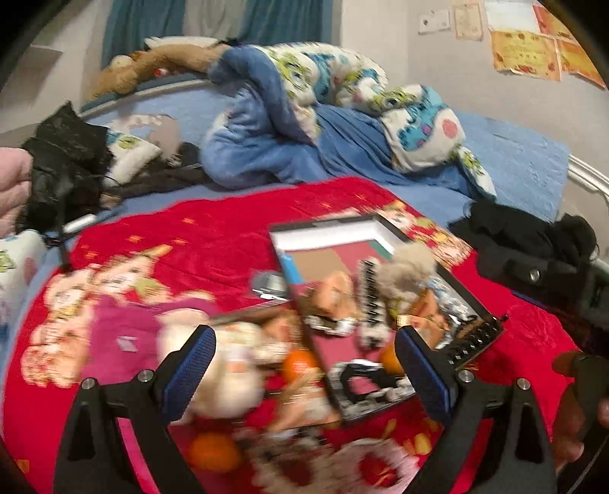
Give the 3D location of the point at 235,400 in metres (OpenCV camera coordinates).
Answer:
(-0.047, 0.095, 0.132)

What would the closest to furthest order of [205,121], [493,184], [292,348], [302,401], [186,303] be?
1. [302,401]
2. [292,348]
3. [186,303]
4. [493,184]
5. [205,121]

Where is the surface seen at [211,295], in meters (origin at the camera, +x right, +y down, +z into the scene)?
(-0.129, 0.048, 0.299)

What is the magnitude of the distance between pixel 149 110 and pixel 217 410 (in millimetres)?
1306

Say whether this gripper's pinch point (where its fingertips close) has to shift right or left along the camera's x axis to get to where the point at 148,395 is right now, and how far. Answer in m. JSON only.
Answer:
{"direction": "left", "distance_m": 0.053}

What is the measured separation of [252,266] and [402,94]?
0.949 m

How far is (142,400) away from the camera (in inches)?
2.03

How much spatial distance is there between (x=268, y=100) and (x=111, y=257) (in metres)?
0.625

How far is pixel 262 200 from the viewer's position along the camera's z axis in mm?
574

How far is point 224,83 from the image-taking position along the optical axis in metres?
0.645

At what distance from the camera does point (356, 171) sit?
0.776 meters

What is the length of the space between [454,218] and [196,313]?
0.657m

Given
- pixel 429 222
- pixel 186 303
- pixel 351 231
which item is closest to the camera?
pixel 186 303

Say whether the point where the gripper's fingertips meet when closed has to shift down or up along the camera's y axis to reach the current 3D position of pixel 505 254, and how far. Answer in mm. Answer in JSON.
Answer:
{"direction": "up", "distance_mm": 38}

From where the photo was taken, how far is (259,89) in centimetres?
58.4

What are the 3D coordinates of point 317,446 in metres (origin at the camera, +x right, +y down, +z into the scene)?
(0.009, 0.144, 0.137)

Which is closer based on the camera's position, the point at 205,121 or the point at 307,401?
the point at 307,401

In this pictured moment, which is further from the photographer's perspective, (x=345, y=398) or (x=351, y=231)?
(x=351, y=231)

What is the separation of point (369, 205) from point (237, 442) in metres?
0.563

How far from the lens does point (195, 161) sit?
837 mm

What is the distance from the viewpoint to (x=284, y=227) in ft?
1.269

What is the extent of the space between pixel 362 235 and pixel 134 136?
116.7 cm

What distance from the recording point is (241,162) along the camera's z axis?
0.664 meters

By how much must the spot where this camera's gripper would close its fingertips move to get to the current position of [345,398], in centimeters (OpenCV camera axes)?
(3.2, 7.6, 3.1)

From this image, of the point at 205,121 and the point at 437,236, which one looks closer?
the point at 437,236

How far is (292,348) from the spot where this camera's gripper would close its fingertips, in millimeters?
88

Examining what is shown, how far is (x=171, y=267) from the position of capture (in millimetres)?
349
